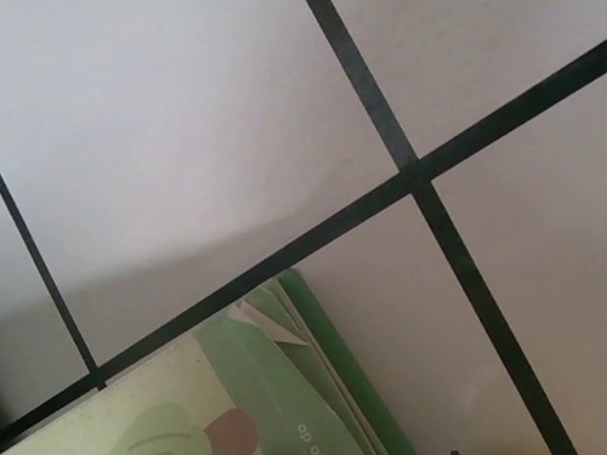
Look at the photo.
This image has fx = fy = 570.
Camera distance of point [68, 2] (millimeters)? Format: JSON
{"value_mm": 131}
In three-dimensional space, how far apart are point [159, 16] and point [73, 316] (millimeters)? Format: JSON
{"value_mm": 77}
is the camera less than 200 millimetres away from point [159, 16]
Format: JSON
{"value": true}
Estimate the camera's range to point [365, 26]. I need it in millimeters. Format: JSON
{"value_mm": 95}
